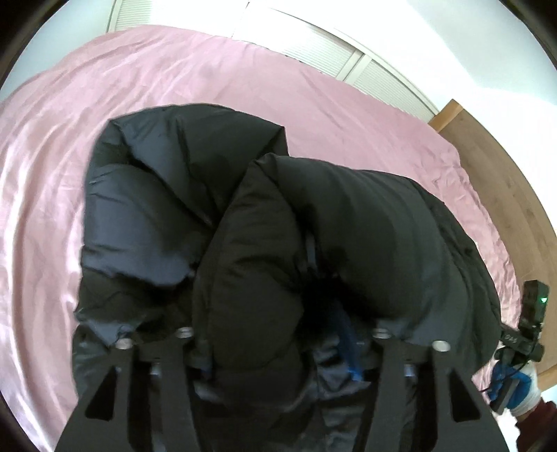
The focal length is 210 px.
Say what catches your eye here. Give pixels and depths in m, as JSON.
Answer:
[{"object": "black puffer jacket", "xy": [279, 226], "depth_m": 0.092}, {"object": "pink sheet", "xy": [168, 72], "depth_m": 0.306}]

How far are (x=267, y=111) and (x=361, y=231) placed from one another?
37.7cm

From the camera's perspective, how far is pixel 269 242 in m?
0.088

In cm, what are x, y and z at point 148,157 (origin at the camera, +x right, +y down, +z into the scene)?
(-9.8, -5.8, 12.9)

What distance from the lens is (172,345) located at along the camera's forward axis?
0.199ft

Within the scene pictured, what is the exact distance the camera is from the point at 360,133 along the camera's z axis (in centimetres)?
52.4

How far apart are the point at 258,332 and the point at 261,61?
760mm

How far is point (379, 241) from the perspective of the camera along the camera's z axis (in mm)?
91

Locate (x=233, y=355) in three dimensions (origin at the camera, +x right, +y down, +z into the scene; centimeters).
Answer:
(-1.7, 4.3, 6.7)

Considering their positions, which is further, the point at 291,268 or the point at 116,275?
the point at 116,275

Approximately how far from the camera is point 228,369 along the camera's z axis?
2.55 inches

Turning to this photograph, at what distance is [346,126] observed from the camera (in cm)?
50.5

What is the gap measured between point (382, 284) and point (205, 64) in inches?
22.93

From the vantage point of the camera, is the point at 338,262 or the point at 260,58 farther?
the point at 260,58

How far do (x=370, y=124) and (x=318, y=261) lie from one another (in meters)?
0.703

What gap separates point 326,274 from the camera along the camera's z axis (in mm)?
94

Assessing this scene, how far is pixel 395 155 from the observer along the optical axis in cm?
56.9

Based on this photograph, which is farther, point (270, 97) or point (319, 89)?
point (319, 89)
